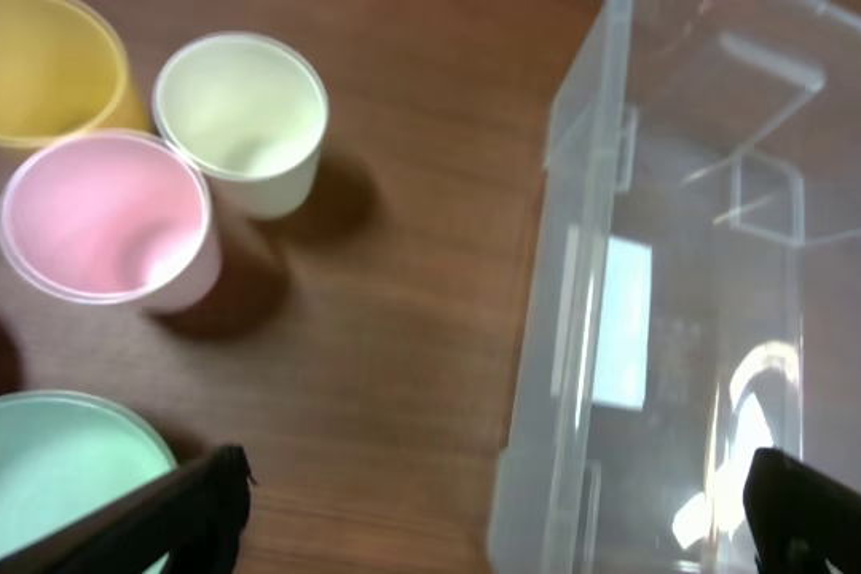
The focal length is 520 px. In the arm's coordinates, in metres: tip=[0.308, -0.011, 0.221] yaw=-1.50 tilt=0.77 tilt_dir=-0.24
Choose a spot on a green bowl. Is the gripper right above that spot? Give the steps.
Green bowl: at (75, 448)
Spot straight below the gripper: (384, 442)
Offset right in the image ≈ -0.157 m
Offset up in the image ≈ -0.004 m
Image right, in the arm's axes = (cos(yaw), sin(yaw)) = (cos(-1.50), sin(-1.50)) = (0.071, -0.997)
Image up, in the arm's axes = (-sin(yaw), cos(yaw)) = (0.997, 0.071)
Move = offset right × image right + offset up × image up = -0.157 × (0.071, -0.997) + (-0.004) × (0.997, 0.071) = (-0.015, 0.156) m
New position = tip + move = (0.308, -0.011) + (-0.015, 0.156) = (0.293, 0.145) m
Distance to move = √((-0.015)² + 0.156²) = 0.157 m
Lined up (within 0.02 m)? 0.157 ≥ 0.02, so no
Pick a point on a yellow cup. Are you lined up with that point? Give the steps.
Yellow cup: at (61, 86)
Spot straight below the gripper: (384, 442)
Offset right in the image ≈ -0.188 m
Offset up in the image ≈ 0.185 m
Image right, in the arm's axes = (cos(yaw), sin(yaw)) = (cos(-1.50), sin(-1.50)) = (0.071, -0.997)
Image up, in the arm's axes = (-sin(yaw), cos(yaw)) = (0.997, 0.071)
Move = offset right × image right + offset up × image up = -0.188 × (0.071, -0.997) + 0.185 × (0.997, 0.071) = (0.171, 0.201) m
New position = tip + move = (0.308, -0.011) + (0.171, 0.201) = (0.479, 0.190) m
Distance to move = √(0.171² + 0.201²) = 0.264 m
Lined up (within 0.02 m)? 0.264 ≥ 0.02, so no
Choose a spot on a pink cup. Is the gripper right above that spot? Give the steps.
Pink cup: at (104, 217)
Spot straight below the gripper: (384, 442)
Offset right in the image ≈ -0.154 m
Offset up in the image ≈ 0.112 m
Image right, in the arm's axes = (cos(yaw), sin(yaw)) = (cos(-1.50), sin(-1.50)) = (0.071, -0.997)
Image up, in the arm's axes = (-sin(yaw), cos(yaw)) = (0.997, 0.071)
Move = offset right × image right + offset up × image up = -0.154 × (0.071, -0.997) + 0.112 × (0.997, 0.071) = (0.101, 0.161) m
New position = tip + move = (0.308, -0.011) + (0.101, 0.161) = (0.409, 0.150) m
Distance to move = √(0.101² + 0.161²) = 0.190 m
Lined up (within 0.02 m)? 0.190 ≥ 0.02, so no
